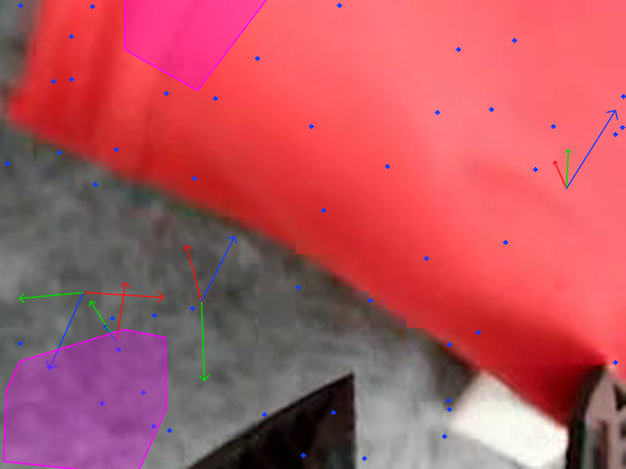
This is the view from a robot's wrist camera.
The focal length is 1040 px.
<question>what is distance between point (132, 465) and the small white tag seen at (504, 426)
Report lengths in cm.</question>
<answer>Close to 5.0 centimeters.</answer>
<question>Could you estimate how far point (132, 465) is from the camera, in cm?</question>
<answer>Around 13.7 centimeters.</answer>
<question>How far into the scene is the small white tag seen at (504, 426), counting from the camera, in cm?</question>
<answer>That's 14.1 centimeters.</answer>
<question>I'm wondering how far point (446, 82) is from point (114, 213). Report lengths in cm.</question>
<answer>approx 4.7 centimeters</answer>
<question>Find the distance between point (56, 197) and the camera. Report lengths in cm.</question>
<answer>It's about 14.1 centimeters away.</answer>
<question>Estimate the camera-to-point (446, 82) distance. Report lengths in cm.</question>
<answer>Close to 13.2 centimeters.</answer>
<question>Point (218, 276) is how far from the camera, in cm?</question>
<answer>Looks like 14.2 centimeters.</answer>
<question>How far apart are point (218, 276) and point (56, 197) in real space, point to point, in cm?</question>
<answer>Approximately 2.3 centimeters.</answer>
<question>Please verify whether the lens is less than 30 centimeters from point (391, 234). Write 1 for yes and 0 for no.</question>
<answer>1</answer>
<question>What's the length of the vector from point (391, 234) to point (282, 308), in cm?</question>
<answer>Just about 2.2 centimeters.</answer>
